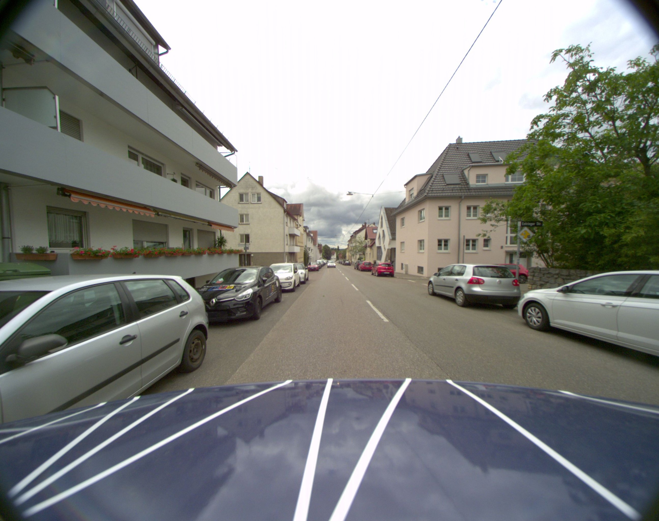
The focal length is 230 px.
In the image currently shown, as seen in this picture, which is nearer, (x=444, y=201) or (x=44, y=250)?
(x=44, y=250)

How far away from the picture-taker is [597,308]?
3965 mm

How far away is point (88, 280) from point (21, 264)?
3.59 feet

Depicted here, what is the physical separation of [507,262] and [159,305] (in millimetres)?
24564

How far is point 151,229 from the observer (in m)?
9.80

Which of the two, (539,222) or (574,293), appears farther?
(539,222)

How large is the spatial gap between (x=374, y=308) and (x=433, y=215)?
51.6 ft

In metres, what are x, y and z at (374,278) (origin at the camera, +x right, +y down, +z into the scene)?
(4.06, 1.40, 21.50)

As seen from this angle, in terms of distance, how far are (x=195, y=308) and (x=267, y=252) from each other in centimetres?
2760

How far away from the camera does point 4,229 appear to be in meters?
5.27

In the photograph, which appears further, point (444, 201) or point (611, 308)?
point (444, 201)

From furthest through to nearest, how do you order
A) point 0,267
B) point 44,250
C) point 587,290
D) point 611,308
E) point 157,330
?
1. point 44,250
2. point 0,267
3. point 587,290
4. point 611,308
5. point 157,330

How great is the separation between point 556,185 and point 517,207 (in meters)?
1.40

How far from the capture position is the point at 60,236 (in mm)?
6578

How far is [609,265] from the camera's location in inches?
289

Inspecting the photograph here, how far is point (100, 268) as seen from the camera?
20.1ft

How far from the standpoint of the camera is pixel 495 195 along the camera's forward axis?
19274mm

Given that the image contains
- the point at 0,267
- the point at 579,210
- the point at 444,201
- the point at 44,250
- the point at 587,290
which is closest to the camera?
the point at 587,290

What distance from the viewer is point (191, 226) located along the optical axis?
12.4m

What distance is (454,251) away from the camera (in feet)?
66.9

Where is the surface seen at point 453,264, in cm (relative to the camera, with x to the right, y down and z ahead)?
(1084, 16, 2048)

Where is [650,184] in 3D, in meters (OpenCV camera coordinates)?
(9.80, -2.40, 7.10)

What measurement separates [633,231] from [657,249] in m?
0.75
